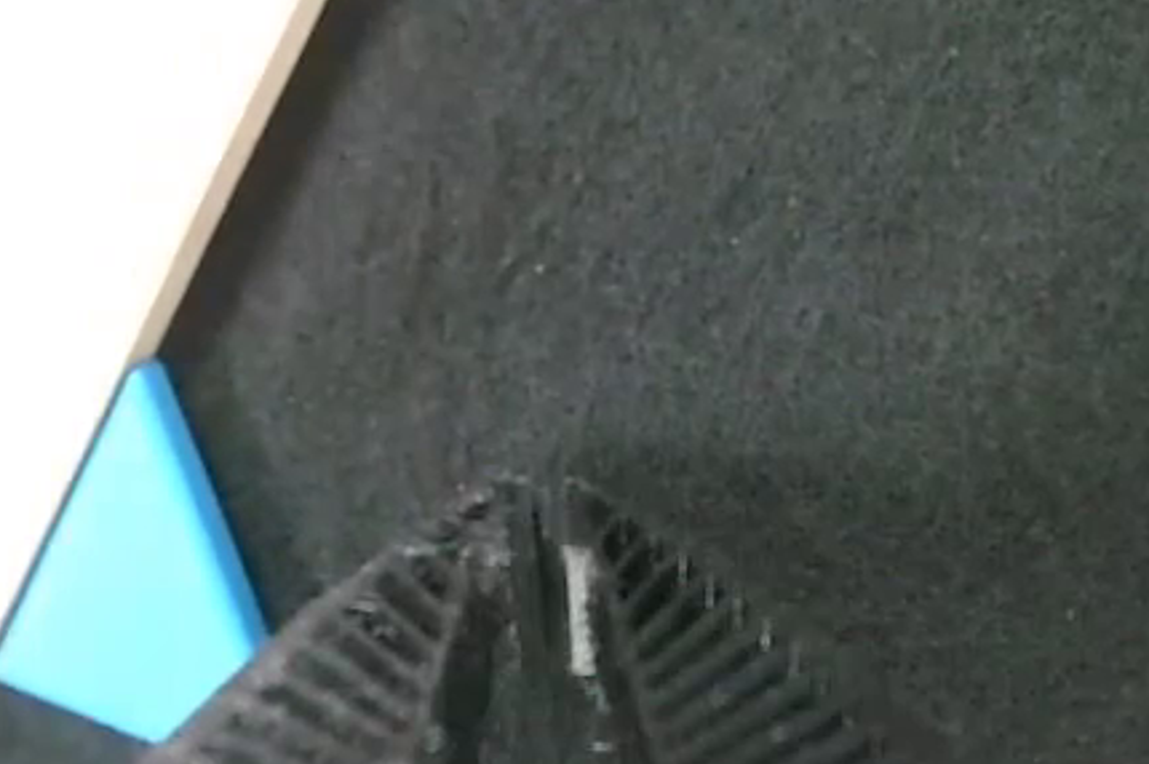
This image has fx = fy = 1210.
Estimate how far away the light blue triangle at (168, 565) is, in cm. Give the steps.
Physical size ≈ 2.2 cm
Endpoints: (59, 513), (259, 609)
Size in the image = √((259 − 59)² + (609 − 513)²) = 222 px
Distance from the camera = focal length × physical size ÷ size in the image = 1210 × 2.2 ÷ 222 = 12.0 cm
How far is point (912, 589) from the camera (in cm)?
13.6
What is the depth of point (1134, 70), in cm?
13.3
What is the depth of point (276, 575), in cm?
13.1
